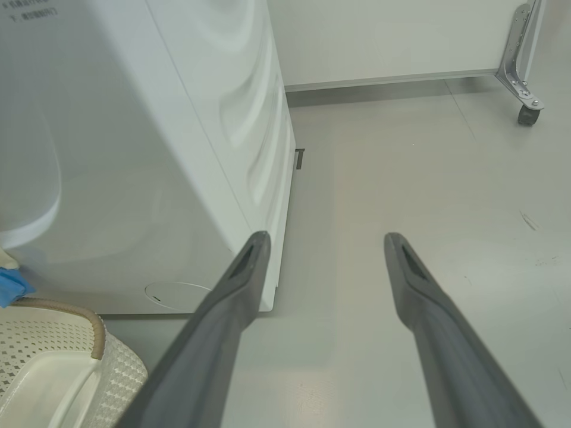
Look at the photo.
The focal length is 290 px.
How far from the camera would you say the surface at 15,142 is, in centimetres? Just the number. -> 25.5
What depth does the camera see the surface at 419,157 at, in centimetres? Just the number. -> 67.8
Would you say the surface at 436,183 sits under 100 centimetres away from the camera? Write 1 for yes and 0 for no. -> 1
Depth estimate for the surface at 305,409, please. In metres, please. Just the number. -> 0.380
